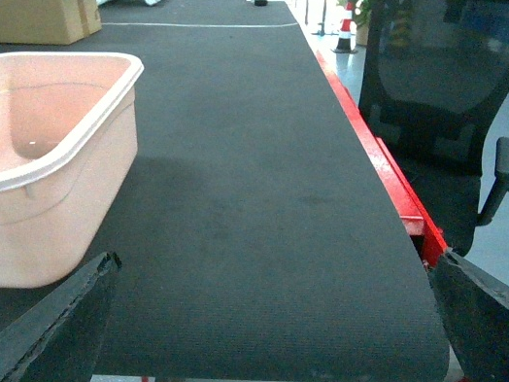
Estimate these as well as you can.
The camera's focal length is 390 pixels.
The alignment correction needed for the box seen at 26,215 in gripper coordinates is 0.178 m left and 0.110 m down.
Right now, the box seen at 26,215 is 0.269 m from the gripper tips.
